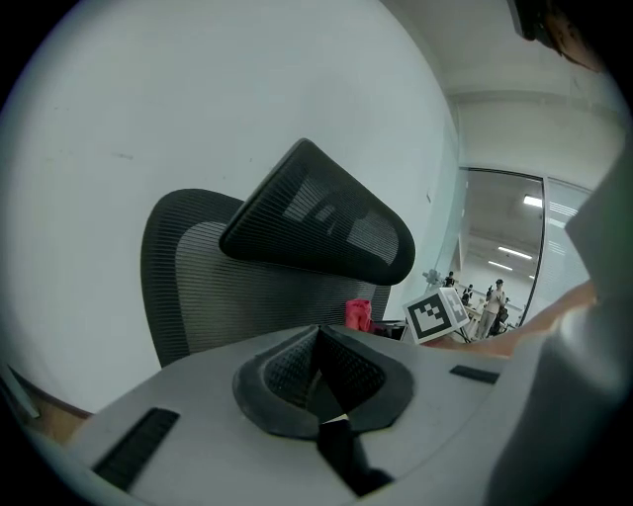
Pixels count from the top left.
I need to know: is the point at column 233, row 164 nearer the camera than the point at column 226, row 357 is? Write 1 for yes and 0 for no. 0
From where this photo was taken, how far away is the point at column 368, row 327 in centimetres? 28.0
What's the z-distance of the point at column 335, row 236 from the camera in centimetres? 22.4
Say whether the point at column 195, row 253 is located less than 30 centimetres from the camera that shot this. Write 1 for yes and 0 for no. 1
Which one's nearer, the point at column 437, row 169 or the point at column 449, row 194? point at column 437, row 169
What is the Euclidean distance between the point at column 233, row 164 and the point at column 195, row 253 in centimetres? 17.0
